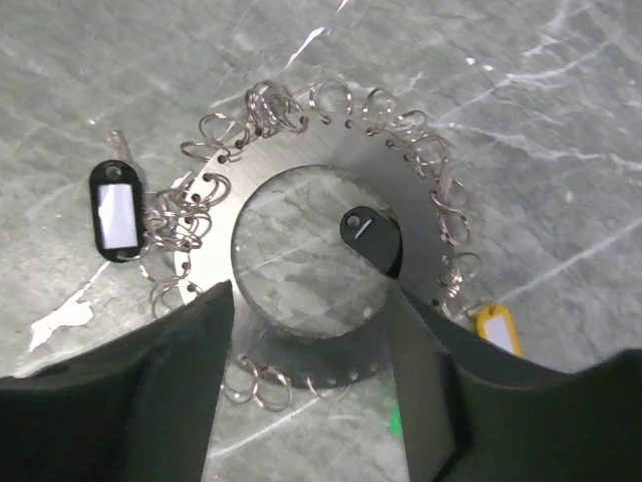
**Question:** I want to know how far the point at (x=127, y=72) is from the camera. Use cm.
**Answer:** Its depth is about 21.1 cm.

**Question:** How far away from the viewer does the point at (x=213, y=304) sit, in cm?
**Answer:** About 12.1 cm from the camera.

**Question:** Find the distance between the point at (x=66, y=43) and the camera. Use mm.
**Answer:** 207 mm from the camera.

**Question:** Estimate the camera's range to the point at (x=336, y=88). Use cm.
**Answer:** The camera is 22.3 cm from the point at (x=336, y=88).

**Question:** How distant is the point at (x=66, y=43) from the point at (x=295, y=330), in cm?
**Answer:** Around 17.8 cm, point to point.

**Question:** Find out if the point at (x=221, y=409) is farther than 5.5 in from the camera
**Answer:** yes

